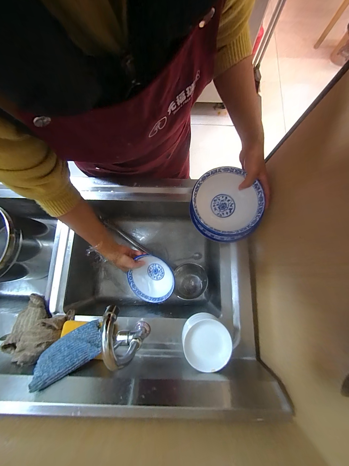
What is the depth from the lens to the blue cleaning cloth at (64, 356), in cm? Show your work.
Edge pixels: (28, 384), (101, 339)
Real span across the view ≈ 17.6 cm
Span in pixels = √((101 − 28)² + (384 − 339)²) = 86 px
Focal length ≈ 160 px
Distance = focal length × real span / span in pixels = 160 × 17.6 / 86 = 32.7 cm
